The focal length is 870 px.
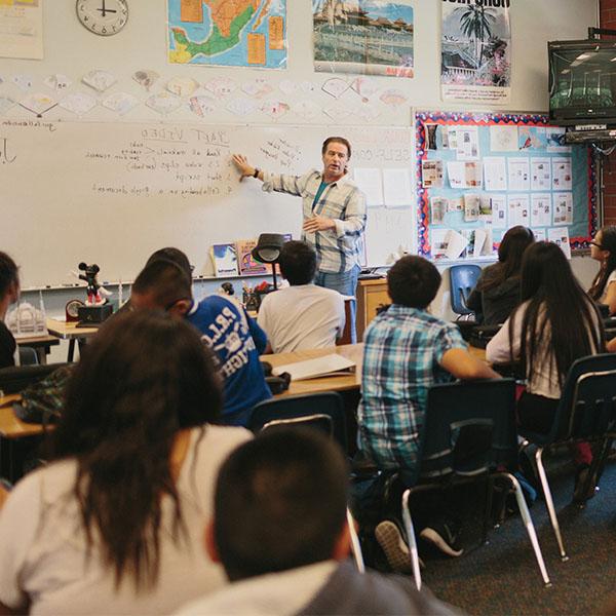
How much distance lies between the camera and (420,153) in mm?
6938

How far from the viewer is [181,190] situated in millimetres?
6043

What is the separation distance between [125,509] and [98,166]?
467cm

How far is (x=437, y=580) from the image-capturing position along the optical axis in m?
3.19

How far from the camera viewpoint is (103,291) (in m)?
5.31

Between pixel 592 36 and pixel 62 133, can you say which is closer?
pixel 62 133

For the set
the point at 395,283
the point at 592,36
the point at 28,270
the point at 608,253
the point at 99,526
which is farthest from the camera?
the point at 592,36

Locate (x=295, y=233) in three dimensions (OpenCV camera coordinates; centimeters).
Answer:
(-10, -56, 648)

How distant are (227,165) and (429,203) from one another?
5.88ft

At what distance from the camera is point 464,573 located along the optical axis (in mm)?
3242

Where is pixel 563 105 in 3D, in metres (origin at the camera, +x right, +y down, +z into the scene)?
(2.15, -1.70, 7.29)

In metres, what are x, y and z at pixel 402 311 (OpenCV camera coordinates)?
(0.34, 0.01, 3.11)

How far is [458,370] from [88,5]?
3.95 m

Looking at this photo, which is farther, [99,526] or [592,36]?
[592,36]

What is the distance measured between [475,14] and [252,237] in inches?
107

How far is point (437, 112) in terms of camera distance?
22.9 ft

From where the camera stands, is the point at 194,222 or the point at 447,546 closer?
the point at 447,546

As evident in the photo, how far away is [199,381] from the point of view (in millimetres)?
1617

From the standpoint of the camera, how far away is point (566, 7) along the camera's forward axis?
7.55 metres

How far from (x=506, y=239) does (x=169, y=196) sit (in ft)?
8.14

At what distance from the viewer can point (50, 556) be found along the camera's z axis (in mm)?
1419

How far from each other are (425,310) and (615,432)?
3.42 feet

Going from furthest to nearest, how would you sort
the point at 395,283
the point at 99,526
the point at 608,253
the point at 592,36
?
the point at 592,36, the point at 608,253, the point at 395,283, the point at 99,526
